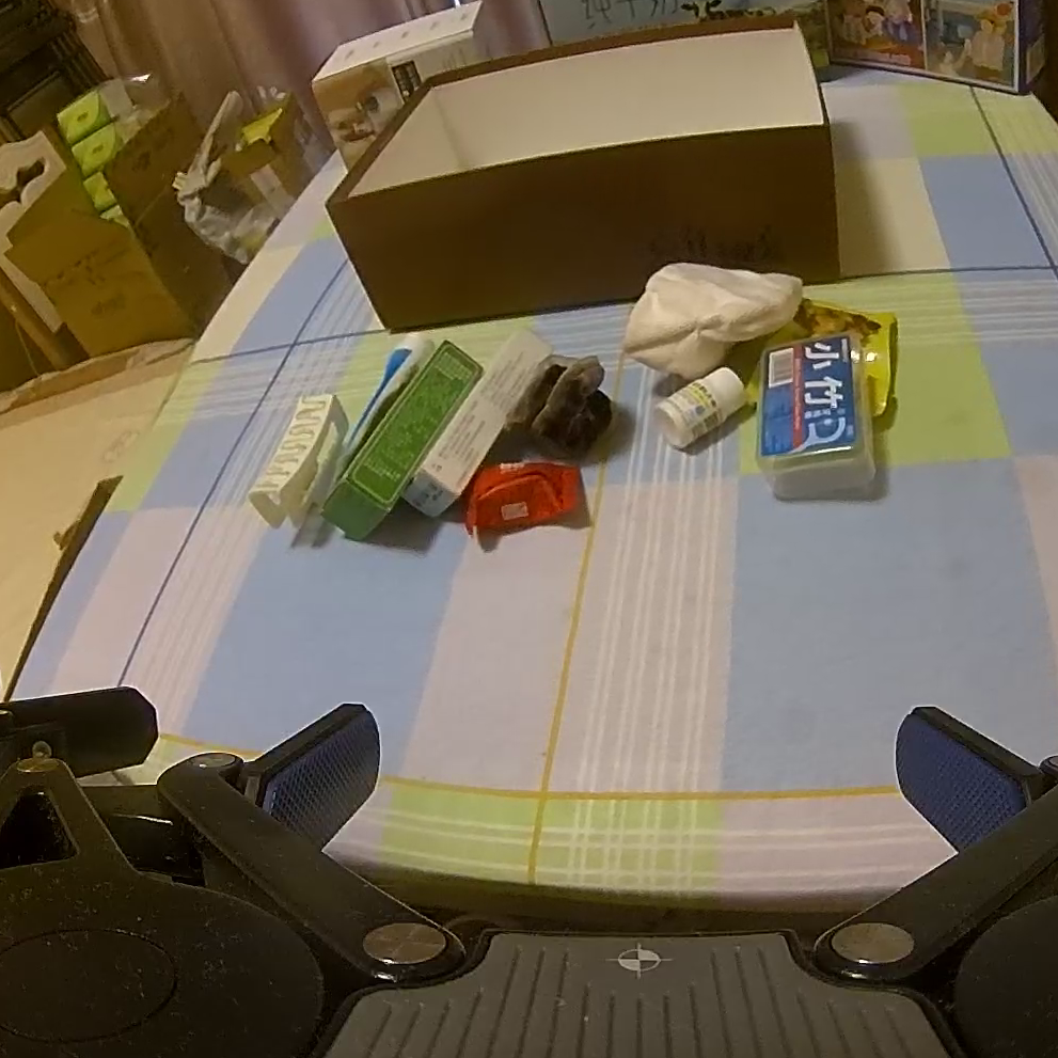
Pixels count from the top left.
Prompt: If we keep only the pixel columns to the right of the small bottle at pixel (701, 407)'s center, is the small red packet at pixel (511, 493)'s center kept?
Response: no

Prompt: For a person standing opposite the camera and facing it, which side of the small bottle at pixel (701, 407) is the small red packet at pixel (511, 493) on from their point of view, right or left?
Response: right

